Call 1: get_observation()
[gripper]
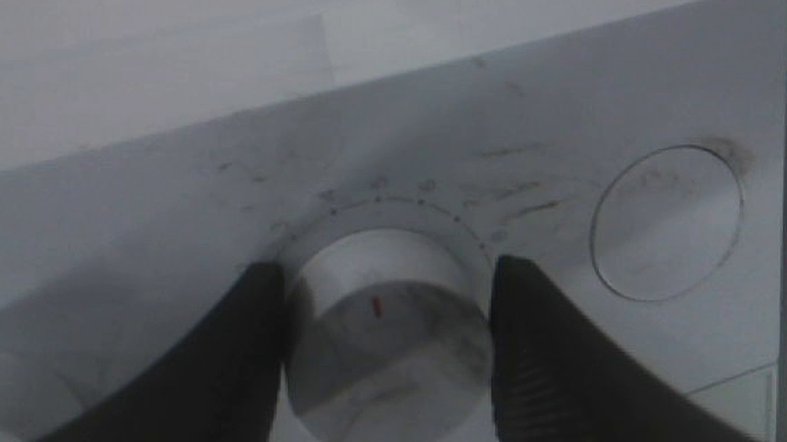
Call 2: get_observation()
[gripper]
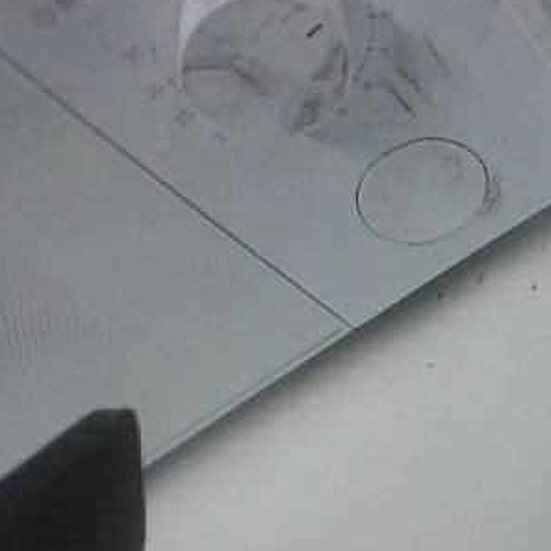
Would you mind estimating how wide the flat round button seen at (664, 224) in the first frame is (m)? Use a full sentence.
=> Edge to edge, the flat round button seen at (664, 224) in the first frame spans 0.036 m.
